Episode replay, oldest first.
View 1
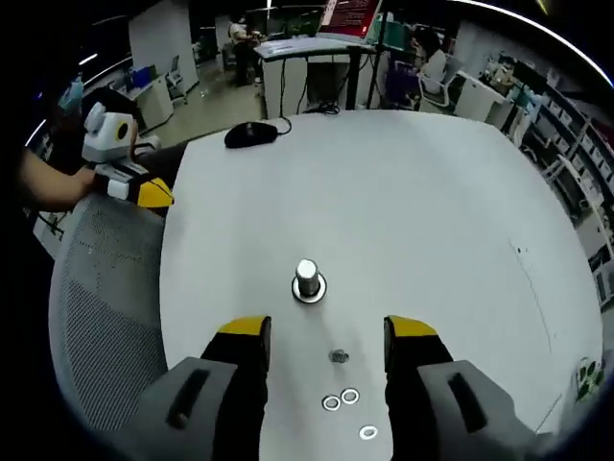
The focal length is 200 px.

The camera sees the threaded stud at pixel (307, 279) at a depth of 16 cm.
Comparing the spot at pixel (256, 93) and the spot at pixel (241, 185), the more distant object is the spot at pixel (256, 93).
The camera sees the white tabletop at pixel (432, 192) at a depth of 30 cm.
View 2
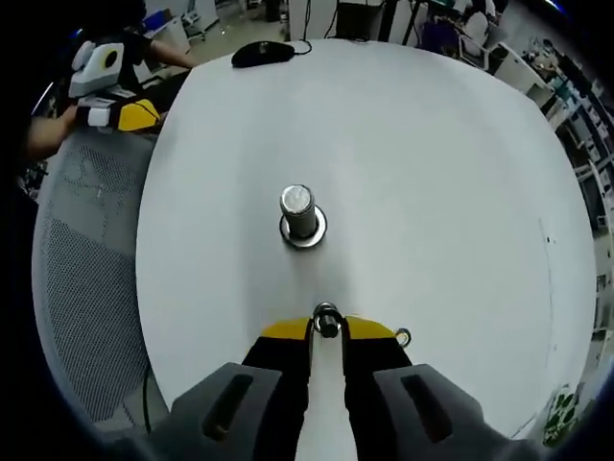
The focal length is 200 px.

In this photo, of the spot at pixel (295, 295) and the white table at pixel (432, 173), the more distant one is the white table at pixel (432, 173).
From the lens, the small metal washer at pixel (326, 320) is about 11 cm away.
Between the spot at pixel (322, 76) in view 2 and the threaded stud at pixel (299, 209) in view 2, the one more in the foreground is the threaded stud at pixel (299, 209) in view 2.
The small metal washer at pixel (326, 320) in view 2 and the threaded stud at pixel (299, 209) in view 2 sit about 7 cm from each other.
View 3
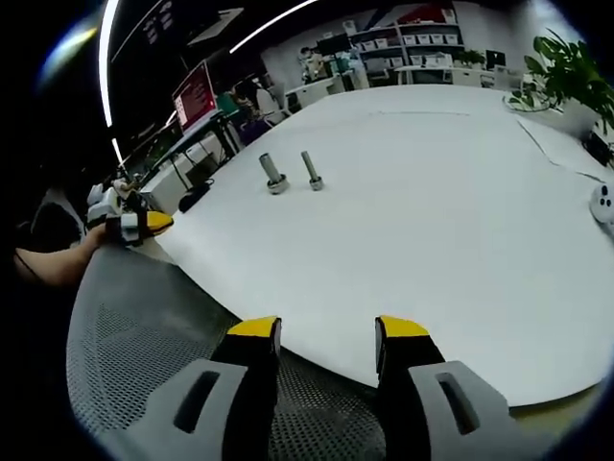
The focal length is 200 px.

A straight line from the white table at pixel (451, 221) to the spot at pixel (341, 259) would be 12 cm long.
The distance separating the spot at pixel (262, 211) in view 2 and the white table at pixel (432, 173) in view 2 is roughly 18 cm.
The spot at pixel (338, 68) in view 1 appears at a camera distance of 141 cm.
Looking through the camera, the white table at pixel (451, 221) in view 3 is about 18 cm away.
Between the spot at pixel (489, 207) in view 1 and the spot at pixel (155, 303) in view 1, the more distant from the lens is the spot at pixel (489, 207) in view 1.
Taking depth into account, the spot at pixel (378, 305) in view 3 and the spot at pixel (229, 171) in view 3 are 55 cm apart.
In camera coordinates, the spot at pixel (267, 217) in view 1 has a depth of 27 cm.
